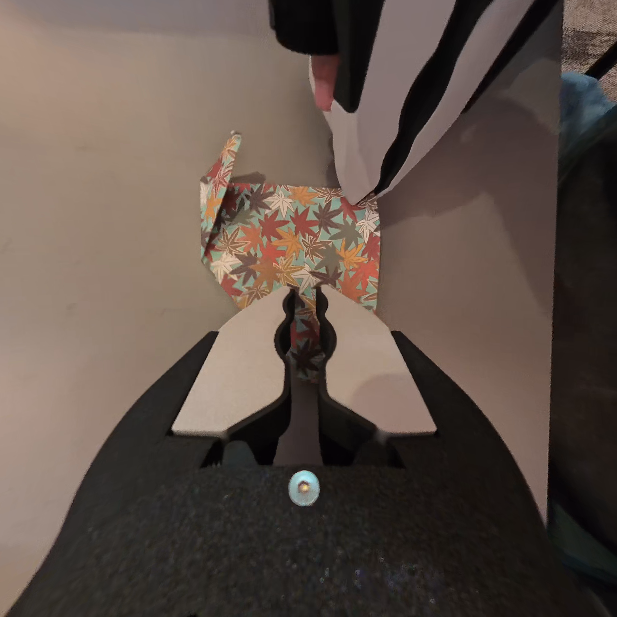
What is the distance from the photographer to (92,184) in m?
0.160

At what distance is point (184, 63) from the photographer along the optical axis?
0.546 feet

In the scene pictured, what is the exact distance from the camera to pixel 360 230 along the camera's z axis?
0.153 meters

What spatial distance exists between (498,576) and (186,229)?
0.178 meters

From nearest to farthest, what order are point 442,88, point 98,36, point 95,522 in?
point 95,522 < point 442,88 < point 98,36

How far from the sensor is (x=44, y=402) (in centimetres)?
14.7

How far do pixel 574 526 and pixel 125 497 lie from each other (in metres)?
0.325

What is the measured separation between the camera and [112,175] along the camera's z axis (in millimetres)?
160

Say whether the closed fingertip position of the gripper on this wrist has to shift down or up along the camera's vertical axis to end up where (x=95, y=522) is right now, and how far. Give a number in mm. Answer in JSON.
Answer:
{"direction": "down", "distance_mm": 49}

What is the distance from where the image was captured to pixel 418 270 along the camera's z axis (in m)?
0.150

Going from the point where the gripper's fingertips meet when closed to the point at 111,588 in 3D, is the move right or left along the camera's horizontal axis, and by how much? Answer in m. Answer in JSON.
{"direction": "left", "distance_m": 0.028}

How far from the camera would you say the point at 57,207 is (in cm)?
15.9

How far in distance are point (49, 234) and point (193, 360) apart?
0.155 meters

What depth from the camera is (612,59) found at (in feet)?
1.459

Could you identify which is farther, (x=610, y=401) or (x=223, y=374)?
(x=610, y=401)

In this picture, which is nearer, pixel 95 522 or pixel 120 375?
pixel 95 522

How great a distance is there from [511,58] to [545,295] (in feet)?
0.380

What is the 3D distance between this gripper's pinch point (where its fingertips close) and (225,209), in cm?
7.1

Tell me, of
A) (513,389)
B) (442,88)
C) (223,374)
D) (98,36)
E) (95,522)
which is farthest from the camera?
(98,36)

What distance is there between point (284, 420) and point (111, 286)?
0.471ft

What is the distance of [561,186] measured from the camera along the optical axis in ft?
0.675

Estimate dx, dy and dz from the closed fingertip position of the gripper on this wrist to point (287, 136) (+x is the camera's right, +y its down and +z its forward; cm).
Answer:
(-1.2, -9.7, 1.7)

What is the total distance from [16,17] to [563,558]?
0.570m

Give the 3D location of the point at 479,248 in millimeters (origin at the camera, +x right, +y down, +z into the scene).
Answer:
(100, -35, 151)

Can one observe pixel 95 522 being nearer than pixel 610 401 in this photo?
Yes

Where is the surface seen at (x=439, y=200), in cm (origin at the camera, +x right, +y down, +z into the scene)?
(7.8, -6.4, 15.4)

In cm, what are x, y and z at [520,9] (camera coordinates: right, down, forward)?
(7.1, -10.0, 8.7)
